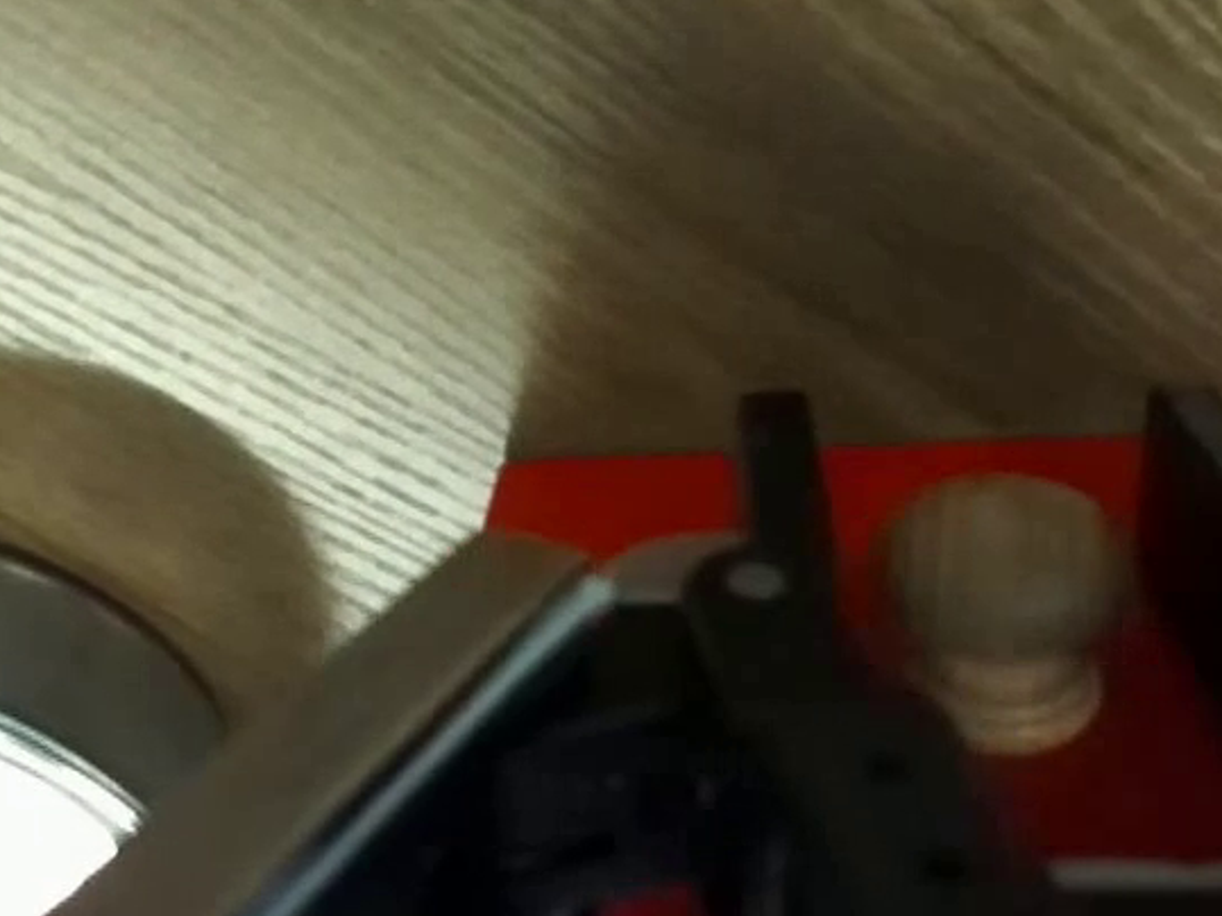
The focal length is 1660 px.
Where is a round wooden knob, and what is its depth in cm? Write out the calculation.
Position in the image: (1000, 549)
Opposite edges: (981, 477), (1053, 743)
Size in pixels = sqrt((1053 - 981)^2 + (743 - 477)^2) = 276 px
Real size: about 2.8 cm
Distance from the camera = focal length * real size / size in pixels = 1660 * 2.8 / 276 = 16.8 cm
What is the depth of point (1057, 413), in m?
0.20
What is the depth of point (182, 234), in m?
0.20
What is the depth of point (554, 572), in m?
0.12
